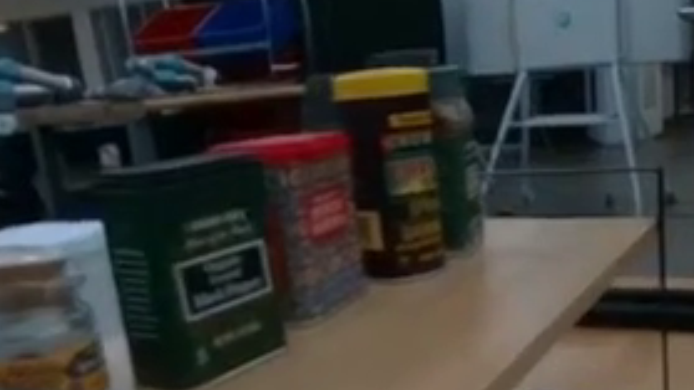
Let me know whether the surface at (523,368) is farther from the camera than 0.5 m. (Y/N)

N.

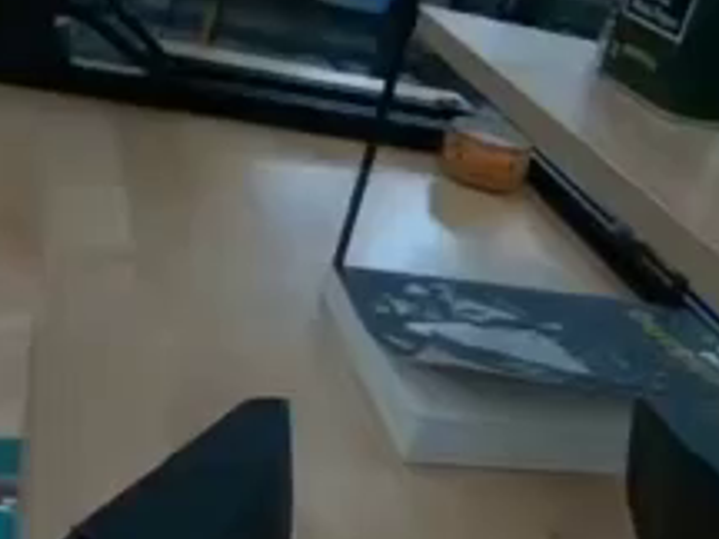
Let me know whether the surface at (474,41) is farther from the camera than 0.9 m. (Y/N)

N.

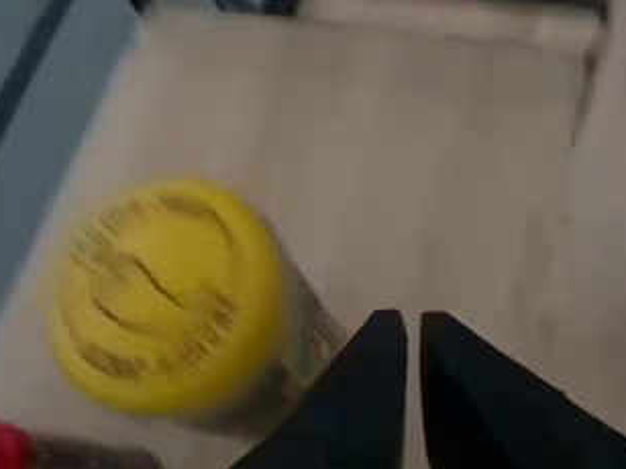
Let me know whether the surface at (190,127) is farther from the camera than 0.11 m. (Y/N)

Y.

